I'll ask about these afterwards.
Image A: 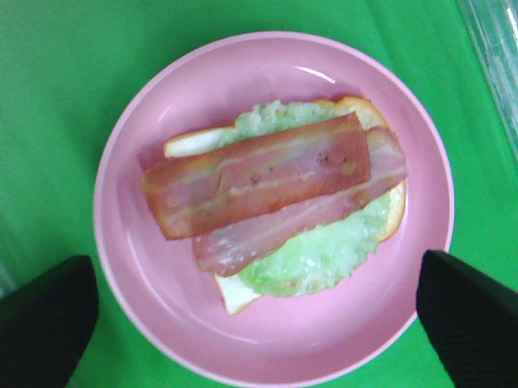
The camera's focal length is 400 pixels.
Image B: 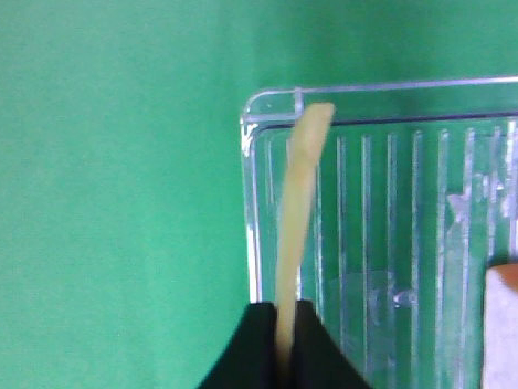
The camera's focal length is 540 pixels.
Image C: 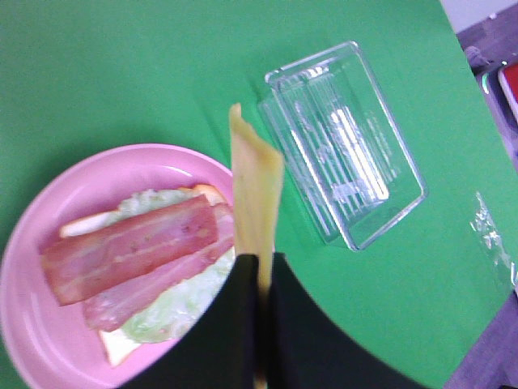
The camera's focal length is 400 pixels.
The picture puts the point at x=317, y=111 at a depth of 46 cm.
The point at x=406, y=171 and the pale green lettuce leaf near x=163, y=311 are 31 cm apart.
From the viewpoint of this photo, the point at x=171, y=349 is 7 cm away.
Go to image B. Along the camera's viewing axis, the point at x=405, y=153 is 24 cm out.
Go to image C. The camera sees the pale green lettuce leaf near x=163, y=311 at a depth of 31 cm.
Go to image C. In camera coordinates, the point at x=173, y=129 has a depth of 37 cm.
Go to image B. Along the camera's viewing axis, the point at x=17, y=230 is 25 cm out.
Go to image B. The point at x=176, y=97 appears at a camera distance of 24 cm.
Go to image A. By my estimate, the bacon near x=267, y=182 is 23 cm from the camera.
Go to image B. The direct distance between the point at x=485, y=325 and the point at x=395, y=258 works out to 5 cm.
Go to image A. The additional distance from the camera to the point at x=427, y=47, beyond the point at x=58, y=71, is 4 cm.
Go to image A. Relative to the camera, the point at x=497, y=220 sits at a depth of 29 cm.
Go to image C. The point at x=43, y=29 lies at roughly 33 cm from the camera.
